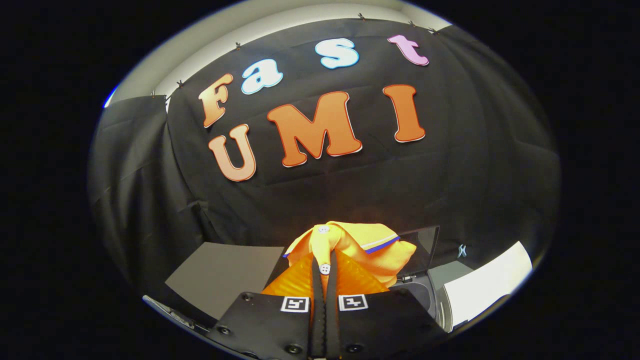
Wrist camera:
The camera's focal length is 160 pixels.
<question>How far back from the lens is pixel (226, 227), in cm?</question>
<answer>93.8 cm.</answer>
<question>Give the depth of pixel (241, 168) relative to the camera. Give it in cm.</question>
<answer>79.8 cm.</answer>
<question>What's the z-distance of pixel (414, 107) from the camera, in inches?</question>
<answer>24.0 in.</answer>
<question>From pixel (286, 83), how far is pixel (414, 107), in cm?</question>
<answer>63.3 cm.</answer>
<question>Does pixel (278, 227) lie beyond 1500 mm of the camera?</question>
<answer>No.</answer>
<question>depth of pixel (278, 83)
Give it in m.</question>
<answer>0.612 m.</answer>
